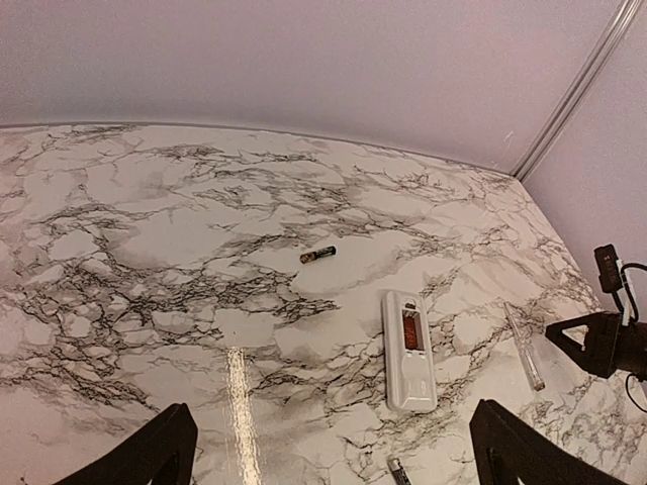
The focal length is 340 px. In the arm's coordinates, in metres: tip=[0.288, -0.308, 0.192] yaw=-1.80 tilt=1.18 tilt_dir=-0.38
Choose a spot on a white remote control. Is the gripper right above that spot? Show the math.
White remote control: pixel (407, 343)
Spot straight below the gripper: (256, 471)
Offset right in the image ≈ 0.134 m
Offset up in the image ≈ 0.125 m
Image right, in the arm's axes = (cos(yaw), sin(yaw)) = (cos(-1.80), sin(-1.80)) = (-0.227, -0.974)
Image up, in the arm's axes = (-sin(yaw), cos(yaw)) = (0.974, -0.227)
Move = offset right × image right + offset up × image up = 0.134 × (-0.227, -0.974) + 0.125 × (0.974, -0.227) = (0.091, -0.159) m
Target = tip + move = (0.288, -0.308) + (0.091, -0.159) = (0.379, -0.467) m
Distance to move = √(0.091² + (-0.159)²) = 0.183 m
Lined up (within 0.02 m)? 0.183 ≥ 0.02, so no
